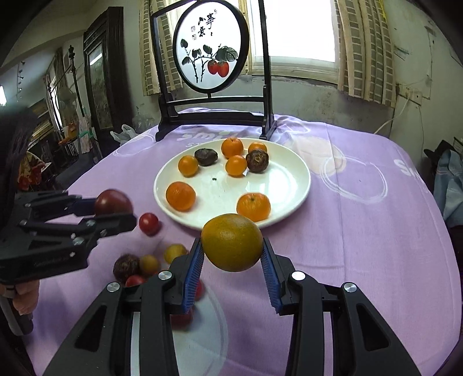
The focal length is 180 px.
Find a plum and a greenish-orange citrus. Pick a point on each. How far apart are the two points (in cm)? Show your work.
Plum: pixel (113, 202), depth ≈ 13.2 cm
Greenish-orange citrus: pixel (232, 242), depth ≈ 9.7 cm
Gap across the image ≈ 10.7 cm
Depth gap = 13.2 - 9.7 = 3.5 cm
Total distance = √(gap across the image² + depth gap²) = √(10.7² + 3.5²) = 11.3 cm
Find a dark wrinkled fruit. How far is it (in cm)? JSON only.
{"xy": [126, 267], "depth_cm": 17.5}
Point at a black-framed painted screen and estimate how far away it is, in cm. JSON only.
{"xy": [212, 46], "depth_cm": 33.0}
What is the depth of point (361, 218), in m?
0.21
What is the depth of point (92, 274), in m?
0.18
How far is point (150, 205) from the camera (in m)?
0.28
